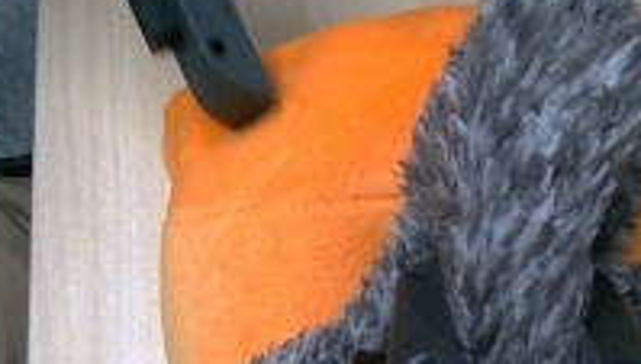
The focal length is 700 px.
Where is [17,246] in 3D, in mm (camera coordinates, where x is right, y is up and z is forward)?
(-134, -30, 337)

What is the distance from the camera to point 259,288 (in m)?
0.12

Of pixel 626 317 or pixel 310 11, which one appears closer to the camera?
pixel 626 317

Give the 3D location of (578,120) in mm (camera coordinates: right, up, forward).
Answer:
(32, 8, 85)

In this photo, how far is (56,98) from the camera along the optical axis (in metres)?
0.28

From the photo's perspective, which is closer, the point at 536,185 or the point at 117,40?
the point at 536,185

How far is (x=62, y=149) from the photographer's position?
10.45 inches

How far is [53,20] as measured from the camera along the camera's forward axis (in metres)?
0.31

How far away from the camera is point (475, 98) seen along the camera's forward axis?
9.1 cm

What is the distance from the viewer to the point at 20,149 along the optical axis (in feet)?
3.82

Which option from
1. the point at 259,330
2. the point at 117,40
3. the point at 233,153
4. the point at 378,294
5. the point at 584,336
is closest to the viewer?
the point at 584,336

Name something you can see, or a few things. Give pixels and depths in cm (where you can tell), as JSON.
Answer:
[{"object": "toy", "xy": [294, 217]}, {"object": "cloth", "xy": [552, 120], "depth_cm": 8.6}]

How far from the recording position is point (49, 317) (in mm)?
225

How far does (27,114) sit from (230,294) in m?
1.18

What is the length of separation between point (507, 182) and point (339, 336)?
1.21 inches

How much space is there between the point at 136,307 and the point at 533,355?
17.2 cm

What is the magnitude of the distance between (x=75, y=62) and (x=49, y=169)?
0.05 meters

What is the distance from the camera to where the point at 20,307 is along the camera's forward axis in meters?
0.32
